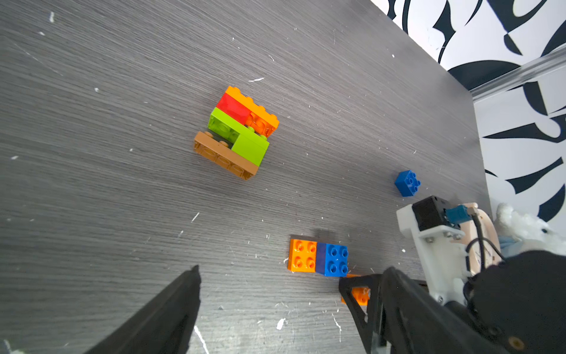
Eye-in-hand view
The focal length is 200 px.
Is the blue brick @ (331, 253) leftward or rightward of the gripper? right
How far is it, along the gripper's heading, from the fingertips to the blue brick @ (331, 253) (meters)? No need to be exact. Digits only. 0.10
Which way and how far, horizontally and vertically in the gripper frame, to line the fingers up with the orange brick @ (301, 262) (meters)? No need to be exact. 0.02 right, 0.10 down
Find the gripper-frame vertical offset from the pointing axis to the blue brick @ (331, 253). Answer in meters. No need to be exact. 0.09 down
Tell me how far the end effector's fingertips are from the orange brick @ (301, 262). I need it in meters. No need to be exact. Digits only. 0.14
